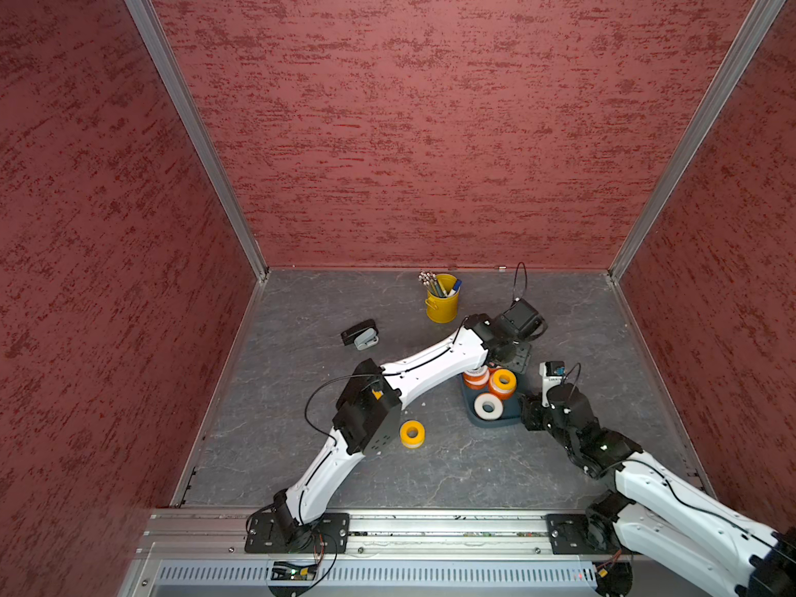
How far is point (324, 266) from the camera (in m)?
1.262
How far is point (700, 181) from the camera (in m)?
0.902
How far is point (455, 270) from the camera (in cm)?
125.7
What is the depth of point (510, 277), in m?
1.231
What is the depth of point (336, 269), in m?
1.244
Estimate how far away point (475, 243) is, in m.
1.183
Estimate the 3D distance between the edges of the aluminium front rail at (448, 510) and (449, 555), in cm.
8.0
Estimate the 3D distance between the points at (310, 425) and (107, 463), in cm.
43.4
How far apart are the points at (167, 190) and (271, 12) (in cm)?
42.6
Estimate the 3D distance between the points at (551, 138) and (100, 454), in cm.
114.0
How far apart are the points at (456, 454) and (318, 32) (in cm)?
94.6
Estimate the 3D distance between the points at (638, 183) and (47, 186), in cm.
125.6
